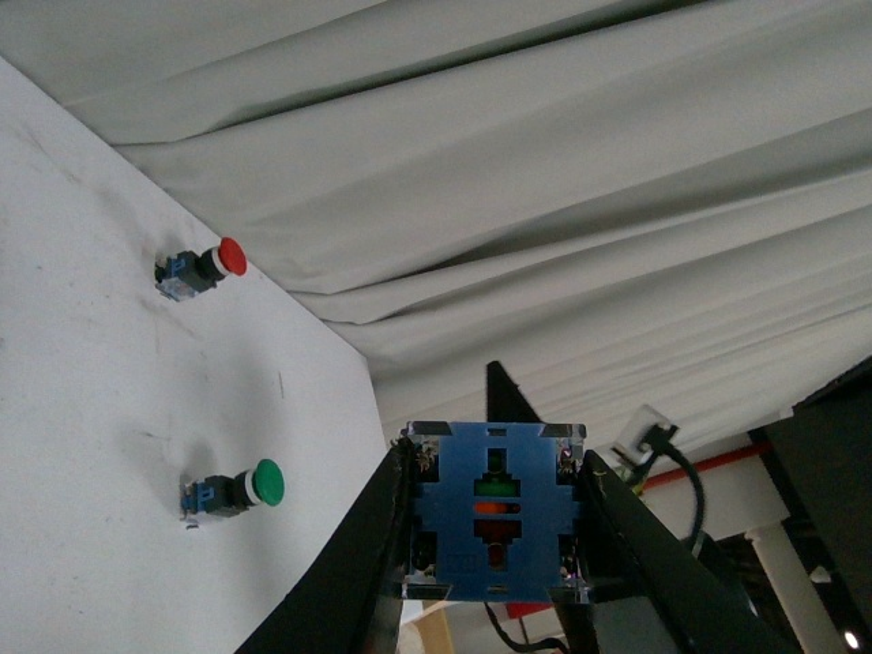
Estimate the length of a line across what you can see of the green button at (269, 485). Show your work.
Real size ~ 3.5 cm
Edges: (269, 459), (269, 504)
Apparent size = 504 - 459 = 45 px
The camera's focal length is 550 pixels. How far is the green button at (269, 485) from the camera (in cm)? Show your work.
Distance = focal length * real size / apparent size = 550 * 3.5 / 45 = 42.8 cm
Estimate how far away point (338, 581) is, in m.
0.066
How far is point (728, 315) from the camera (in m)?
1.117
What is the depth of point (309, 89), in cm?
45.6
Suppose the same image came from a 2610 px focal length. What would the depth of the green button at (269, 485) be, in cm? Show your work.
Distance = focal length * real size / apparent size = 2610 * 3.5 / 45 = 203.0 cm
